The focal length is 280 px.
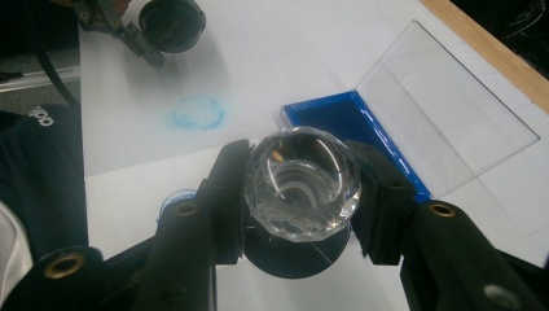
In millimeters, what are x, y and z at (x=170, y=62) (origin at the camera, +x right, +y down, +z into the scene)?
(-117, -104, 316)

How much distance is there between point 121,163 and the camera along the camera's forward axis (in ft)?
0.794

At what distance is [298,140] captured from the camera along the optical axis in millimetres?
92

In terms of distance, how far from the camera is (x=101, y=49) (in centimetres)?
31.5

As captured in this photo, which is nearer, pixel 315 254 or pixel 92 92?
pixel 315 254

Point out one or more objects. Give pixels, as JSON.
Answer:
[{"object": "clear faceted stamp handle", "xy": [304, 182]}]

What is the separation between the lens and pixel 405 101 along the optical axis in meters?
0.322

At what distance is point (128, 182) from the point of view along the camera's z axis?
0.765 ft

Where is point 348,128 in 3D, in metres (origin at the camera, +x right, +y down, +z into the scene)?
(0.072, -0.025, 0.272)

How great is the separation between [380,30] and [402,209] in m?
0.392

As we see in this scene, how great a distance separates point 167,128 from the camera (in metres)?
0.267

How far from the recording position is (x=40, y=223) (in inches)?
8.51

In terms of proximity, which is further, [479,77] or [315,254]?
[479,77]

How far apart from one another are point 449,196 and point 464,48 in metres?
0.260

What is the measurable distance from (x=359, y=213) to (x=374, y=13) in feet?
1.386

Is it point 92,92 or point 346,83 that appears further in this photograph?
point 346,83

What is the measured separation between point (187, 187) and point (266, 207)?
0.555 ft

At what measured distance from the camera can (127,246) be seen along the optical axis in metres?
0.205
